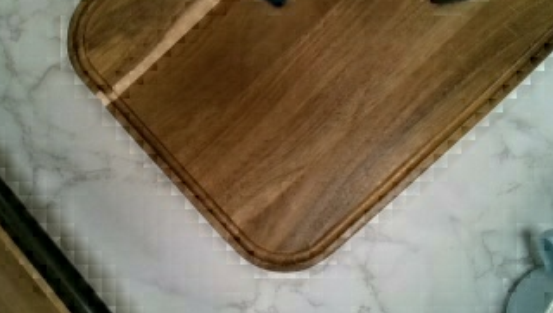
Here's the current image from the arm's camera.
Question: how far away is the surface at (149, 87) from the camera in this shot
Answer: Its depth is about 45.8 cm.

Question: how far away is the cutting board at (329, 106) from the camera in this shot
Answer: Its depth is about 44.7 cm.

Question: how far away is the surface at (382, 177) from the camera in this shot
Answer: Its depth is about 44.1 cm.

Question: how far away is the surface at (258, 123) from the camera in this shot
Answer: Its depth is about 44.9 cm.

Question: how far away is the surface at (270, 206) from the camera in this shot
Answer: Its depth is about 44.6 cm.

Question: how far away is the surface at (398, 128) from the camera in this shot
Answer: Its depth is about 44.3 cm.

